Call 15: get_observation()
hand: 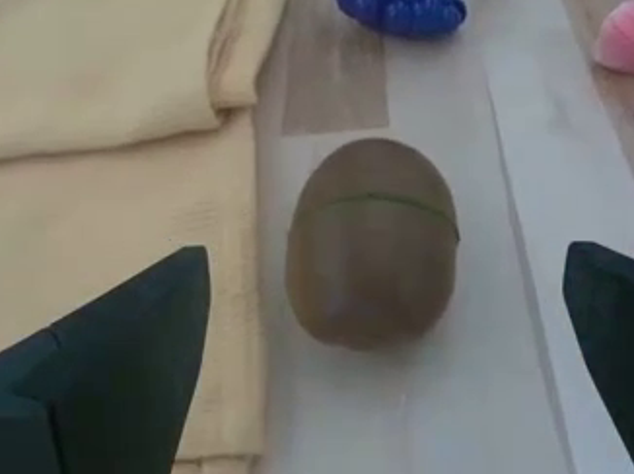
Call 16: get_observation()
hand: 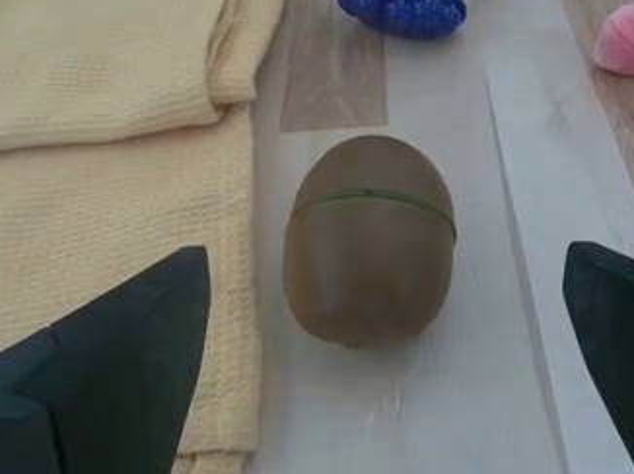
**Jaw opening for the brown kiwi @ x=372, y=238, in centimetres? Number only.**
5.0

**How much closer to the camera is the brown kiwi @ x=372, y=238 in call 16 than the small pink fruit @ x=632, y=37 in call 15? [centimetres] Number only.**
8.0

